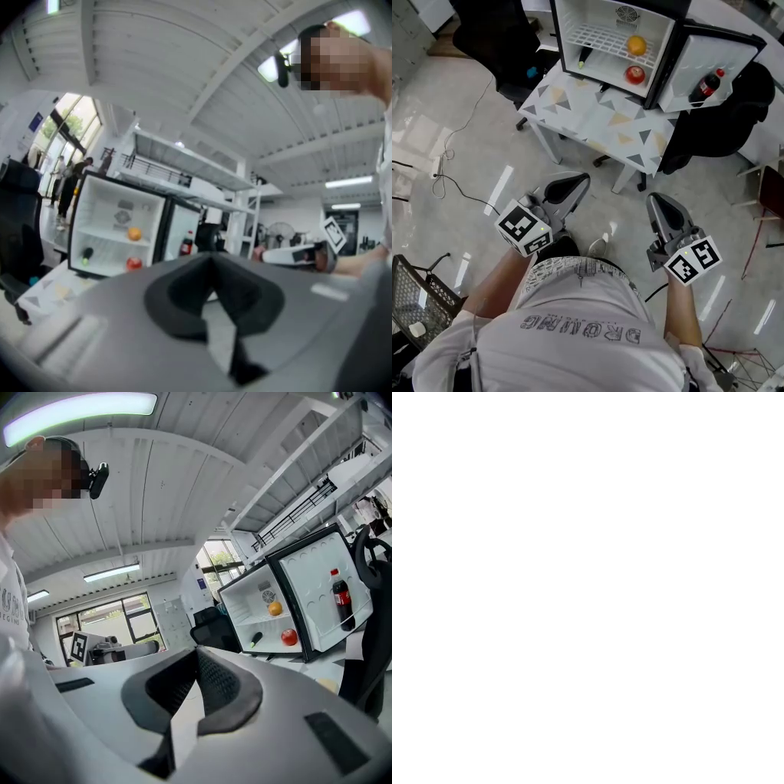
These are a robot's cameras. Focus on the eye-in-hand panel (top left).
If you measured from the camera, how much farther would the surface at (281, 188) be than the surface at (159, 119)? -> Something like 1.43 metres.
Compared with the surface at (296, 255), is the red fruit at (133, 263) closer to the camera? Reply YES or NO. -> NO
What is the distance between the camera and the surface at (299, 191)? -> I'd estimate 3.19 metres.
